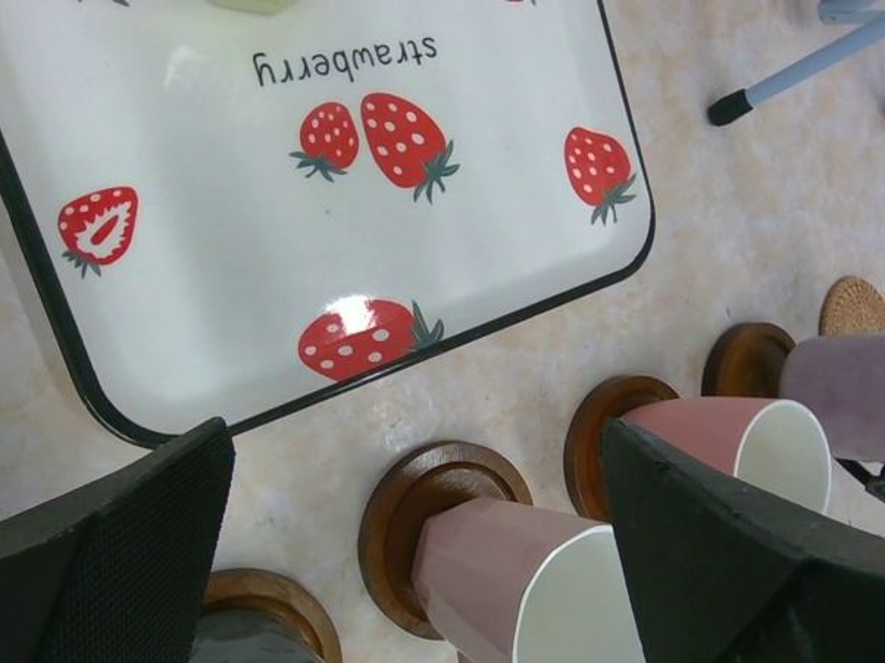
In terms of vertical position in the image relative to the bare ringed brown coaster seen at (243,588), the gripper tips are further up.
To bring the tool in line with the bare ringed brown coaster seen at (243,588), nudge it left.
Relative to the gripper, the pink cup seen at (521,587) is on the right.
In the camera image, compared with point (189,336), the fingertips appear lower.
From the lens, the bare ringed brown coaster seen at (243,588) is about 30.4cm away.
